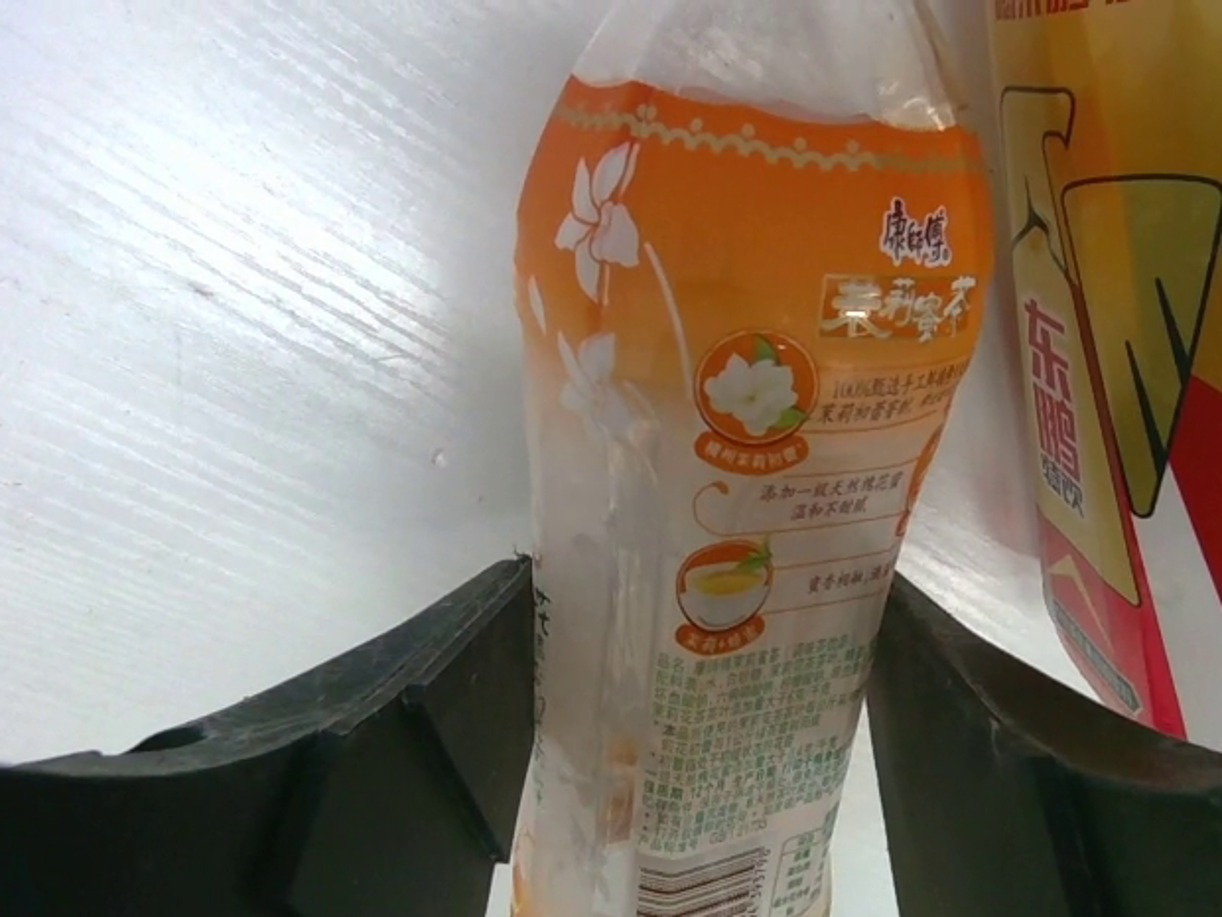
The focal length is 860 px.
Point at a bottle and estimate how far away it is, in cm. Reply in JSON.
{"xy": [755, 255], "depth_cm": 9.1}
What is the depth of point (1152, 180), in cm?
10.5
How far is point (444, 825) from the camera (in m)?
0.097
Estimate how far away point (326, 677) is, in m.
0.092
